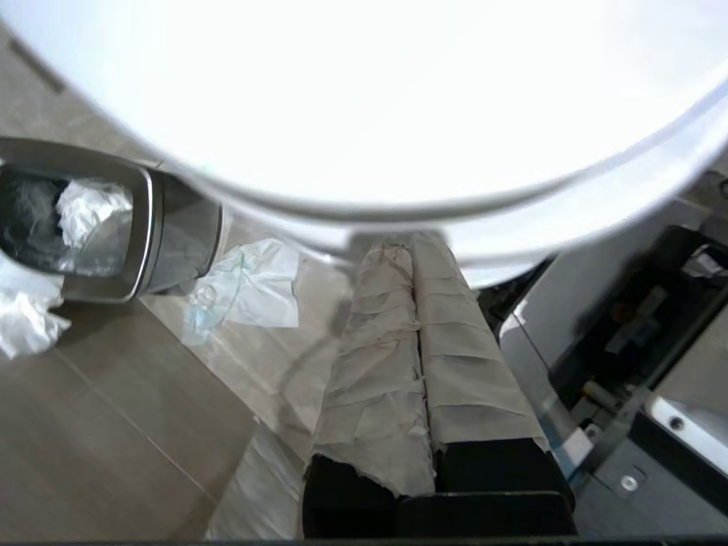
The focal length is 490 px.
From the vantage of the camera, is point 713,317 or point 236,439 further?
point 236,439

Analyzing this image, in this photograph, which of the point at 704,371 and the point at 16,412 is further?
the point at 16,412

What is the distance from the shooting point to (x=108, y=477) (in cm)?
51.8

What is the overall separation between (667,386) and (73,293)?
0.622 meters

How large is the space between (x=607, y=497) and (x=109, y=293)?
0.557 meters

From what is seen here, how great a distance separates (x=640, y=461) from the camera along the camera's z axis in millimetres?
410

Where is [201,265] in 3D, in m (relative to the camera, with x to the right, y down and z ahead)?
(-0.270, -0.012, 0.811)

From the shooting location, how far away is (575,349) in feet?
2.065

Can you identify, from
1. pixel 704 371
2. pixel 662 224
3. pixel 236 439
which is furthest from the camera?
pixel 236 439

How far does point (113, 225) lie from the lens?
626 mm

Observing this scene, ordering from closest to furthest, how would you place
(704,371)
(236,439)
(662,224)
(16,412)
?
(704,371) → (16,412) → (662,224) → (236,439)

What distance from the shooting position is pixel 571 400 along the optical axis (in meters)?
0.638

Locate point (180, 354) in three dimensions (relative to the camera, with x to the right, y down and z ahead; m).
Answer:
(-0.321, 0.143, 0.847)

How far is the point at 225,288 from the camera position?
853 mm

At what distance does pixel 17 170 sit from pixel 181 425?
0.393 m

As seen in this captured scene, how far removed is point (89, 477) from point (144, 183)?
0.322m

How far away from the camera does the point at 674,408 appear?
15.96 inches

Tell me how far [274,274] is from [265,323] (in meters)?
0.090

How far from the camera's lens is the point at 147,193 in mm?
559

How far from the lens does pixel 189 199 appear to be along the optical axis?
0.719m

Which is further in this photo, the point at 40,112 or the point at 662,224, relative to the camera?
the point at 40,112

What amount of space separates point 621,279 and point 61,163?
2.293 ft

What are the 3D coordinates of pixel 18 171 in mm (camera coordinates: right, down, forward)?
(-420, -123, 589)
